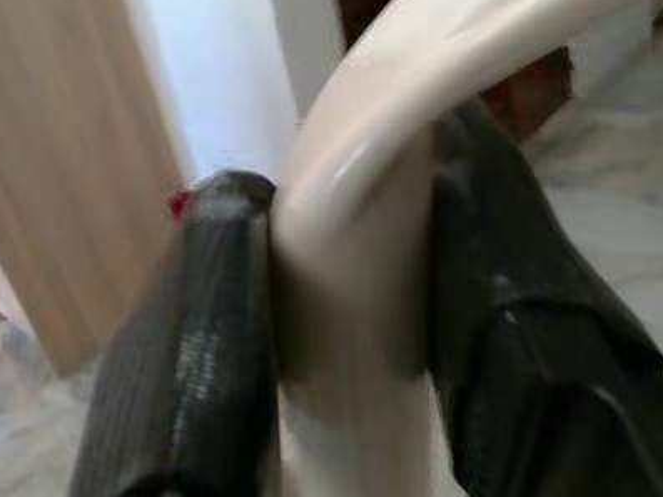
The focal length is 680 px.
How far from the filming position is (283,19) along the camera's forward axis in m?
1.035

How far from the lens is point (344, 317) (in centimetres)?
7.6

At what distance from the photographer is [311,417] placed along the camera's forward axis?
0.090m

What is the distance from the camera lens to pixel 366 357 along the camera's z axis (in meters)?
0.081

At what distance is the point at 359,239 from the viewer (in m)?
0.070

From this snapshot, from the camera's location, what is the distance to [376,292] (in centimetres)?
7.4

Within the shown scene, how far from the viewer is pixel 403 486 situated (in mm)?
103

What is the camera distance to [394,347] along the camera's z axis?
0.267ft

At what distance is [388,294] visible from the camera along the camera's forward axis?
7.5 centimetres
